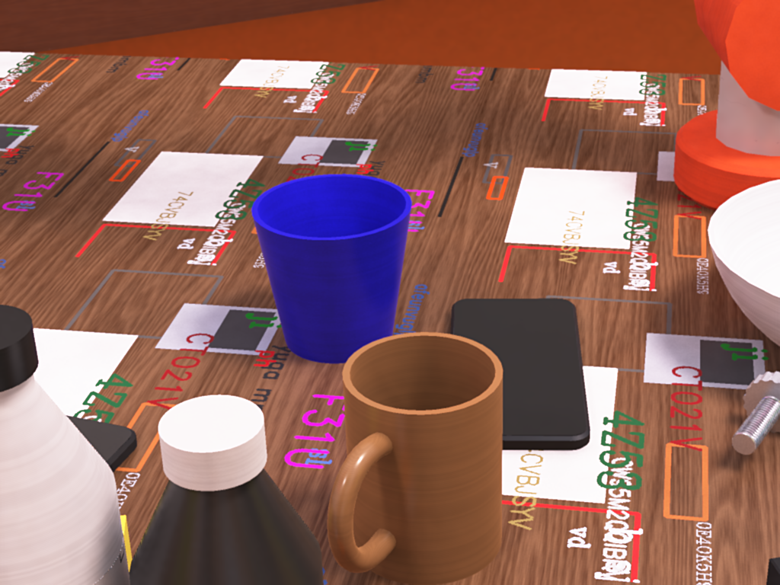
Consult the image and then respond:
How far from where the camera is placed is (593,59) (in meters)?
3.624

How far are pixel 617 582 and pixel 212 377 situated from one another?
10.08 inches

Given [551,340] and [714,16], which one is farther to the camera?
[714,16]

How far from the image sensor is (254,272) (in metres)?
0.859

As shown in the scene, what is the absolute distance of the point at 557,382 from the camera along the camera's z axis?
72.1 centimetres

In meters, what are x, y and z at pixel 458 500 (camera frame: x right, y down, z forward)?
(0.028, 0.084, 0.580)

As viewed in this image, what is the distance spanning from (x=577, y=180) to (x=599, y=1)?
10.573ft

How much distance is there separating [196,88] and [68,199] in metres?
0.223

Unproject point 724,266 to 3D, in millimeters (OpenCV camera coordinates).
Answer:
(168, -13, 720)

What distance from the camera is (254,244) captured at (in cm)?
89.3

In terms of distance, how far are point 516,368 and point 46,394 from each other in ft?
1.166

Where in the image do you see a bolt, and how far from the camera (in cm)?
(759, 413), 66.8 cm

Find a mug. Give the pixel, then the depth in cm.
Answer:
[420, 460], 56.8 cm

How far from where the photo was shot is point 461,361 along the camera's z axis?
61.3cm

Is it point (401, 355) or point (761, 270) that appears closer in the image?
point (401, 355)

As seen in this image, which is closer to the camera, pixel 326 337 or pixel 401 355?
pixel 401 355

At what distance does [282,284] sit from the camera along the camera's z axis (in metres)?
0.742

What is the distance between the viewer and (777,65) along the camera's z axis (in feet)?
2.819

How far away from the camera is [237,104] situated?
1118 mm
